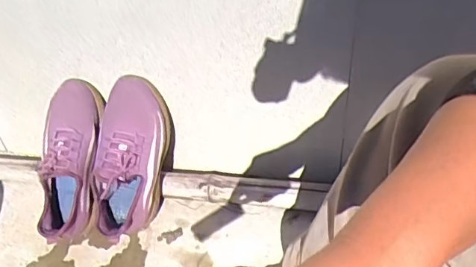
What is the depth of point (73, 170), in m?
0.702
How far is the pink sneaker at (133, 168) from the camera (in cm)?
73.1
